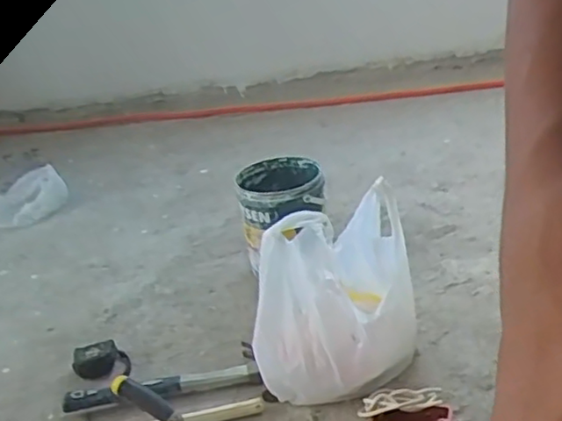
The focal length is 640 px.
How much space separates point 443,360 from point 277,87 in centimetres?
143.7

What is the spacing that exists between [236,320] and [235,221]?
36.9cm

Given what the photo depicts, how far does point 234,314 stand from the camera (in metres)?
1.178

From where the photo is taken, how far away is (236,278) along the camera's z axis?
1.282 meters

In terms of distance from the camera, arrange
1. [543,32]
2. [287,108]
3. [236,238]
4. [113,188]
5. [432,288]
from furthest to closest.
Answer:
[287,108], [113,188], [236,238], [432,288], [543,32]

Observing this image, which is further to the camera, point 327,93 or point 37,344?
point 327,93

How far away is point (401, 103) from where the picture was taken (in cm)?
212.0

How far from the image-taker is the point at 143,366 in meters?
1.060

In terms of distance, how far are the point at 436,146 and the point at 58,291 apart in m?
1.025

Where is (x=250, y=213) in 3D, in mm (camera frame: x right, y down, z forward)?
(-55, 6, 1178)

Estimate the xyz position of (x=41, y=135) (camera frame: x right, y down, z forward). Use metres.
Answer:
(-0.782, -0.246, 2.130)

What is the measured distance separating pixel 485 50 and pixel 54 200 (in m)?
1.667

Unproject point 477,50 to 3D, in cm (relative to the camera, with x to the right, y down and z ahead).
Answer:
(73.7, -60.1, 239.4)

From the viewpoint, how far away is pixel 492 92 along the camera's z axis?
2119mm

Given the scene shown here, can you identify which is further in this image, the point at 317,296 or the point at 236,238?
the point at 236,238

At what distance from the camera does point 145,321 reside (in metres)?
1.195

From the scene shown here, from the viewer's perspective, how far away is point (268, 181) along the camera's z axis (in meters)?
1.264

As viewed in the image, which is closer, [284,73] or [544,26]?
[544,26]

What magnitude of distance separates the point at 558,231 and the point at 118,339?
1.044 metres

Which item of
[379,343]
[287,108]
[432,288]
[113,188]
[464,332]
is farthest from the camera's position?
[287,108]

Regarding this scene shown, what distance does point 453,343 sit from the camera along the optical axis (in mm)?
1025

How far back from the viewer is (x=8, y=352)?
45.37 inches

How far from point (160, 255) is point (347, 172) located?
0.527 meters
